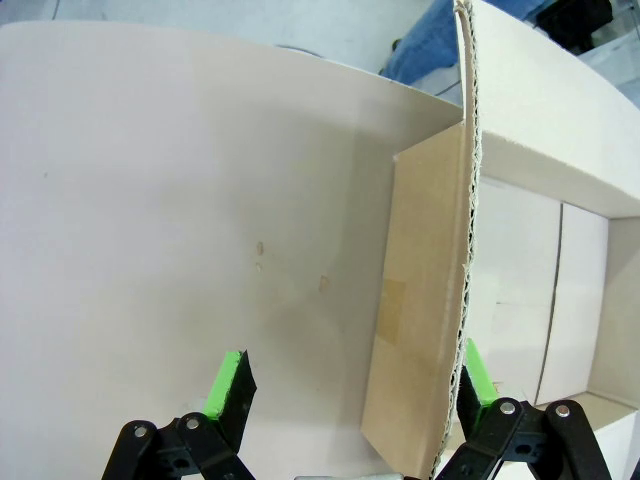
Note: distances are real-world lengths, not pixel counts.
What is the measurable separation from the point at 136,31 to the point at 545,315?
500 mm

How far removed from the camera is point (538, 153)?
23.6 cm

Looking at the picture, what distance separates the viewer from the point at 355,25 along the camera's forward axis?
1.187 meters

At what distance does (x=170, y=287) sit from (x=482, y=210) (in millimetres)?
285

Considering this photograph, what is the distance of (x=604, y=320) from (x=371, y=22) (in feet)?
4.188

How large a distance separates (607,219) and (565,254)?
0.119m

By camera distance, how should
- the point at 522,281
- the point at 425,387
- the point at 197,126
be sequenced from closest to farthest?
the point at 425,387 < the point at 197,126 < the point at 522,281

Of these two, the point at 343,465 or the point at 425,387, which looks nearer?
the point at 425,387

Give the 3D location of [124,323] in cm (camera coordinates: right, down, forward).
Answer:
(-15.0, 6.0, 24.6)

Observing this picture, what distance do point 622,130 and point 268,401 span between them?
44.4 centimetres

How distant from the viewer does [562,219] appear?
35.7 cm

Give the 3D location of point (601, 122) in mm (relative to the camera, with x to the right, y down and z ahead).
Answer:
(275, -120, 263)

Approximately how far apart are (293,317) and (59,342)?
7.70 inches

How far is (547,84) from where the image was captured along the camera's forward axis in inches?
9.52

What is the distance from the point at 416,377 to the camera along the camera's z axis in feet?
0.721

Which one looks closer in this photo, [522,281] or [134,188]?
[134,188]

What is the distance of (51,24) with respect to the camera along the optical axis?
22.0 centimetres

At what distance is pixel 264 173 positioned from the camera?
0.900 feet

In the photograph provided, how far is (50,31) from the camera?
22.1 cm

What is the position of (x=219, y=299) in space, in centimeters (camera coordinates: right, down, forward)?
(-7.6, 4.1, 26.6)

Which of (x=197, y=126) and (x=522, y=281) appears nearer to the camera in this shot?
(x=197, y=126)

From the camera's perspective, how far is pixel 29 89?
0.219 metres

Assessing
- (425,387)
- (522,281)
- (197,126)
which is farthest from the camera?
(522,281)
